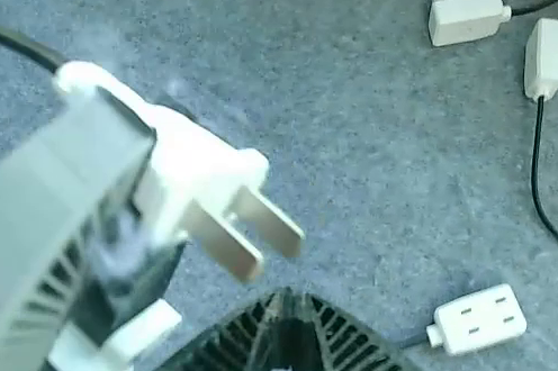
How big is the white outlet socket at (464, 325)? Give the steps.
Real size ≈ 5.8 cm
Opposite edges: (428, 338), (519, 306)
Size in pixels = √((519 − 428)² + (338 − 306)²) = 96 px
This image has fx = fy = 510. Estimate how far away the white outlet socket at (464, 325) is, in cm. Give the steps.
Depth = focal length × real size ÷ size in pixels = 510 × 5.8 ÷ 96 = 30.8 cm
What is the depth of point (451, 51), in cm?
38.3
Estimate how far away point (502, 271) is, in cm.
33.5
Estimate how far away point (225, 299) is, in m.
0.340
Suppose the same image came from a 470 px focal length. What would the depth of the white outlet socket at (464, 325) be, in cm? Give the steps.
Depth = focal length × real size ÷ size in pixels = 470 × 5.8 ÷ 96 = 28.4 cm
